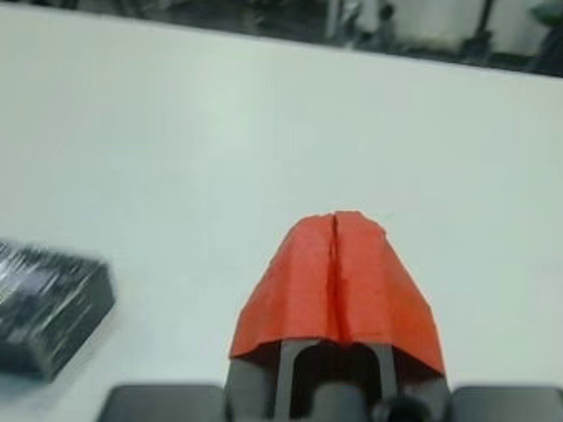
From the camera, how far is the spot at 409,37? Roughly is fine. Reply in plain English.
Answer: Looking through the camera, the spot at 409,37 is about 329 cm away.
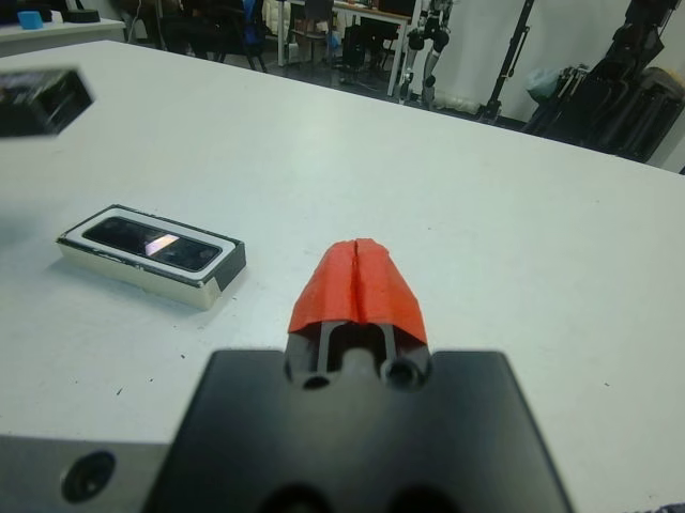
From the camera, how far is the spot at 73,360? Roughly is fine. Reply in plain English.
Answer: Looking through the camera, the spot at 73,360 is about 16 cm away.
